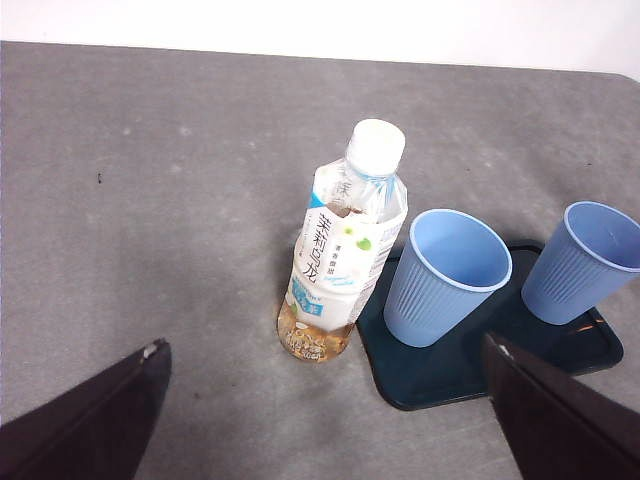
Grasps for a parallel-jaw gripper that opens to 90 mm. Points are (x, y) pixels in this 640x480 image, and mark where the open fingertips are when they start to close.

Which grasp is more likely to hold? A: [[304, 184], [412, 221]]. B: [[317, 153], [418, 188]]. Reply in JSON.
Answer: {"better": "B", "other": "slips"}

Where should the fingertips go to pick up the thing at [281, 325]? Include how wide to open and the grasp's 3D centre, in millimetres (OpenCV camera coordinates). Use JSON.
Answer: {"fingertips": [[307, 174], [429, 194]], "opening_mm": 75, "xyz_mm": [25, -33, 267]}

